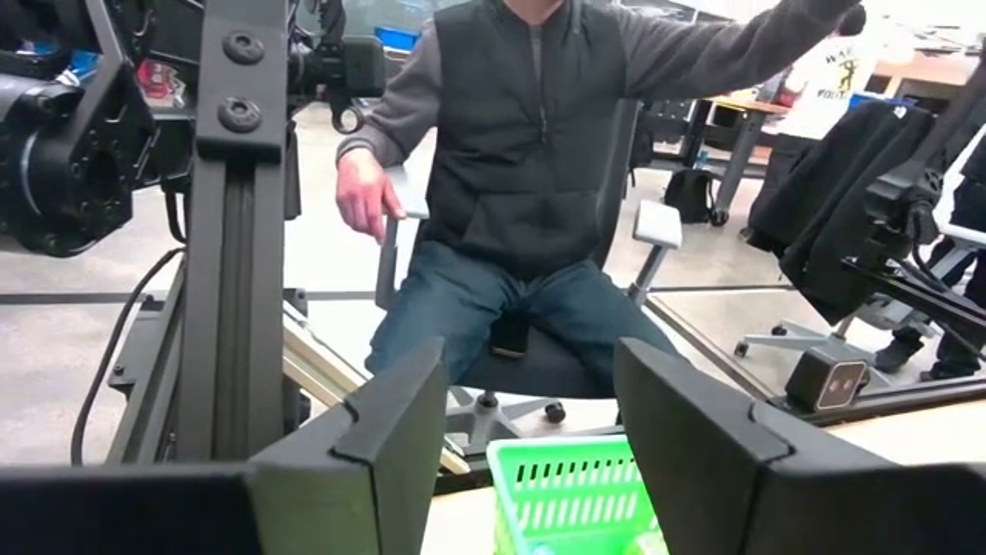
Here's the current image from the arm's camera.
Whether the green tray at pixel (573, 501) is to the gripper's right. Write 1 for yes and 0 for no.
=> 1
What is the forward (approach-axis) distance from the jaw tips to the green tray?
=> ~0.128 m
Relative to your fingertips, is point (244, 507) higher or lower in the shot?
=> lower
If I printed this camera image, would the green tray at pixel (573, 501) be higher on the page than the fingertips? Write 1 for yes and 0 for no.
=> 0
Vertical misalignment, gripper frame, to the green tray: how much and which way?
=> 0.168 m down
